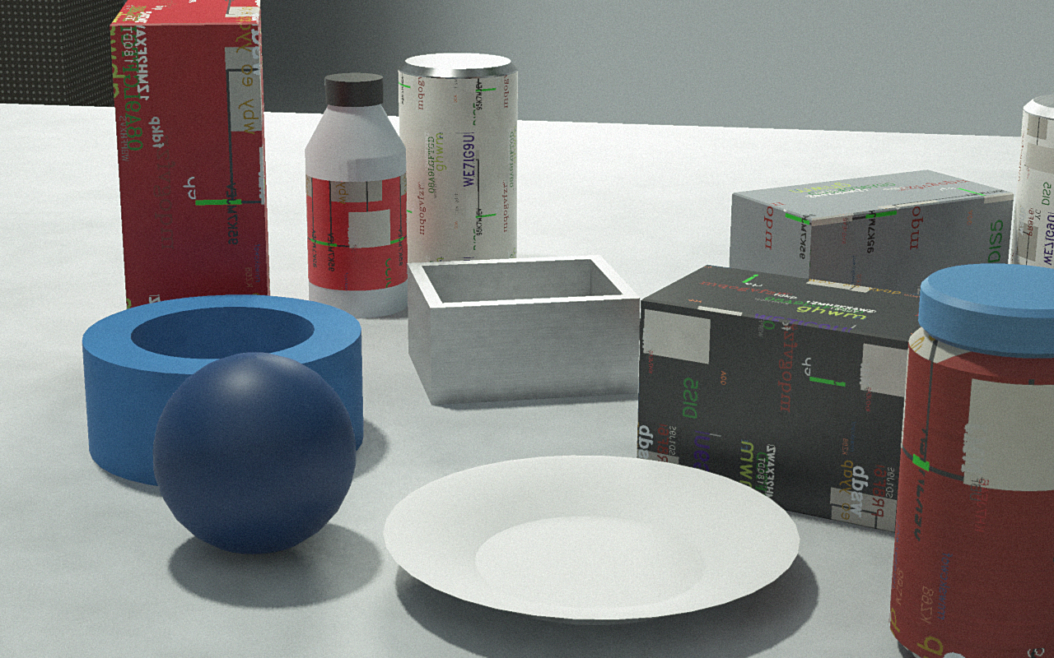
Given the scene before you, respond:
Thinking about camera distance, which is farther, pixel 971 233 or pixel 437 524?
pixel 971 233

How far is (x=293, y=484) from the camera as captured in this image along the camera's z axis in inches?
24.52

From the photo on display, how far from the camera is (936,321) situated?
0.55m

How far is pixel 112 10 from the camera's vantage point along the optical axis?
3470 millimetres

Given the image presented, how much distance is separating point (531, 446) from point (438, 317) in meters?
0.08

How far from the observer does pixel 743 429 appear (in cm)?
69.9

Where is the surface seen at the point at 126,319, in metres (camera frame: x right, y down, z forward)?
(-0.171, -0.004, 0.774)

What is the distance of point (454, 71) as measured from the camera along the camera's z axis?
0.97 m

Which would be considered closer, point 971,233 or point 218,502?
point 218,502

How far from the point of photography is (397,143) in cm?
94.0

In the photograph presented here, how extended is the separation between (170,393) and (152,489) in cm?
4.1

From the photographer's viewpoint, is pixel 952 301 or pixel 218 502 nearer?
pixel 952 301

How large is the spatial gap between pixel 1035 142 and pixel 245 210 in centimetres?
37.8

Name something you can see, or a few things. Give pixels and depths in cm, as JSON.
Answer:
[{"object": "box", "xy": [191, 149], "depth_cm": 81.2}, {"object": "can", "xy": [459, 156], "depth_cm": 98.3}]

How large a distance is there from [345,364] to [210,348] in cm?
8.8

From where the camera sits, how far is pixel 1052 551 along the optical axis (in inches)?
21.53

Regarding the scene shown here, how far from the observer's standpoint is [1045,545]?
546 millimetres

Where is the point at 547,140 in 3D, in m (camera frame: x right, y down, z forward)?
(0.017, -0.149, 1.431)
